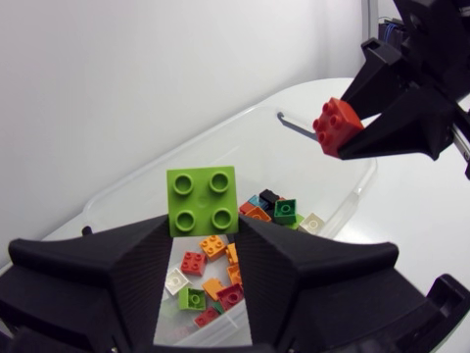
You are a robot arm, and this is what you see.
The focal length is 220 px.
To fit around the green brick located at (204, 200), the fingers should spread 3.0 centimetres.
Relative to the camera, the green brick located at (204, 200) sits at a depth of 9.5 centimetres.
